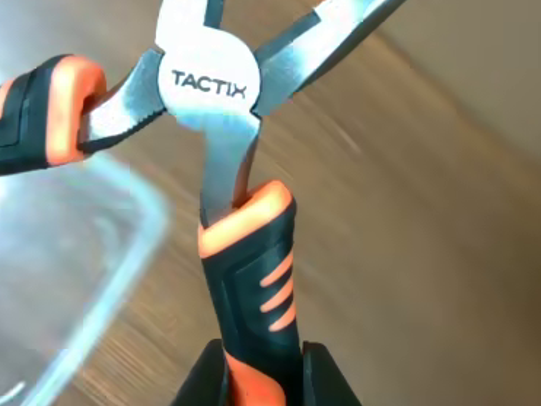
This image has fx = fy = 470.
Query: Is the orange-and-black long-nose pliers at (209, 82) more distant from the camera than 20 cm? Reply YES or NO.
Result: NO.
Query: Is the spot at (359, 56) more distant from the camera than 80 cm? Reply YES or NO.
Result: NO.
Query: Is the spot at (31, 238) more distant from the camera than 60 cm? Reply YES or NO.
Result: NO.
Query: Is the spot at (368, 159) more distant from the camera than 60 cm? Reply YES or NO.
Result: NO.
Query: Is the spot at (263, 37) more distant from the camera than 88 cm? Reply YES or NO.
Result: NO.
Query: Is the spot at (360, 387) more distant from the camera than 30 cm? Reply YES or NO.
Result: YES.
